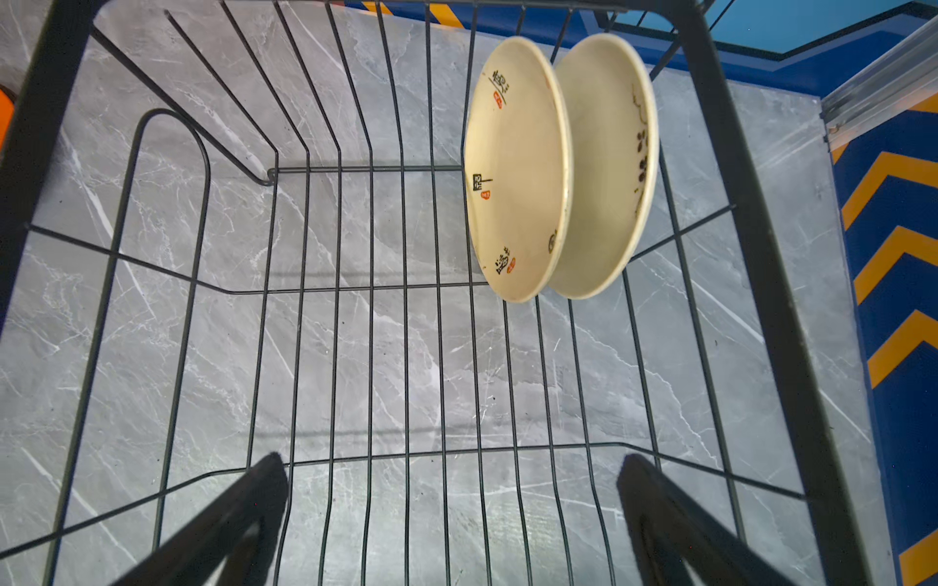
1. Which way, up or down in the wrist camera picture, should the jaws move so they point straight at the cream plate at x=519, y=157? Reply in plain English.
Seen from the hand camera, aiming at the cream plate at x=519, y=157 calls for a shift up.
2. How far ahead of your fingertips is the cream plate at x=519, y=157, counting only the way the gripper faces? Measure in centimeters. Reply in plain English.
The fingertips would draw level with the cream plate at x=519, y=157 after a forward move of 18.6 cm.
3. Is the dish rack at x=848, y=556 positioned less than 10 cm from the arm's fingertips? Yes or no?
No
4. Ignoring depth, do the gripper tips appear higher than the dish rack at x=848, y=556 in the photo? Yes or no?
Yes.
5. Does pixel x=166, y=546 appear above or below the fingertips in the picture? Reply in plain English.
Pixel x=166, y=546 appears below the fingertips in the picture.
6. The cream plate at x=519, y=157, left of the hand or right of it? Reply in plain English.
For alignment with the cream plate at x=519, y=157, the direction of travel is right.
